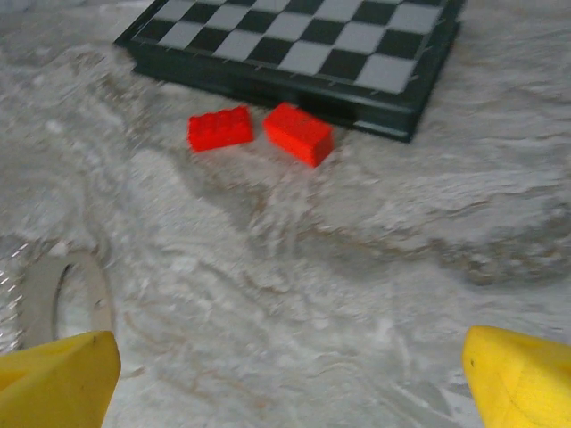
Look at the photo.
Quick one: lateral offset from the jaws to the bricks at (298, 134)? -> 1.0 cm to the right
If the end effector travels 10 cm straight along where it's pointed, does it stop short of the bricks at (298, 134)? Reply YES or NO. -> YES
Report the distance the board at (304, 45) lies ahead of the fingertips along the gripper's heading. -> approximately 31.5 cm
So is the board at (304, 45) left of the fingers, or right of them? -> right
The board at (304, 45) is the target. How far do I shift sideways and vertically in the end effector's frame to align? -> 1.8 cm to the right and 7.7 cm up
